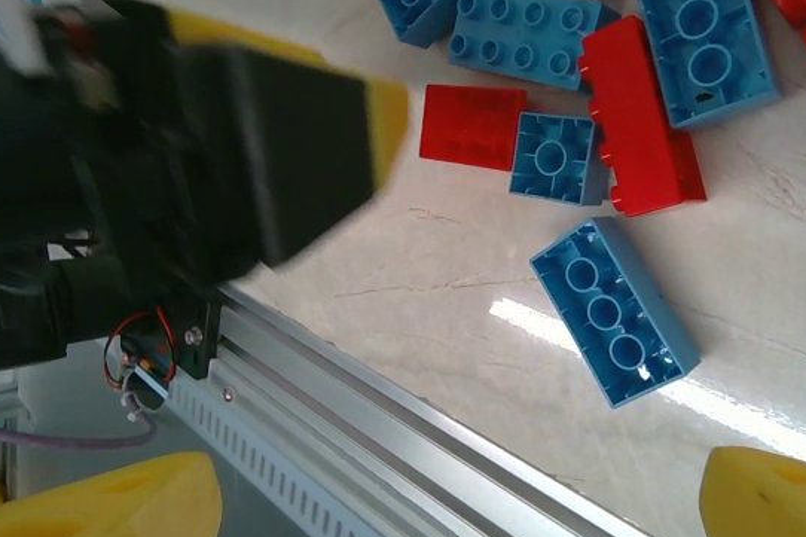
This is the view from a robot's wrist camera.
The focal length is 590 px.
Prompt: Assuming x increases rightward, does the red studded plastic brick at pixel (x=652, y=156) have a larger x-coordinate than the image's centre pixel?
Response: Yes.

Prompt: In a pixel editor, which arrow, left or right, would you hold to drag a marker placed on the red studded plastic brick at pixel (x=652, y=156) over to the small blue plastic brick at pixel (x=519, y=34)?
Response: Left.

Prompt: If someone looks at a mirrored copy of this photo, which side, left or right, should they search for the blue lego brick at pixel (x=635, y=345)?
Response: Left.

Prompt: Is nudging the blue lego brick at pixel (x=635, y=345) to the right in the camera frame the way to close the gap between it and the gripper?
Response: No.

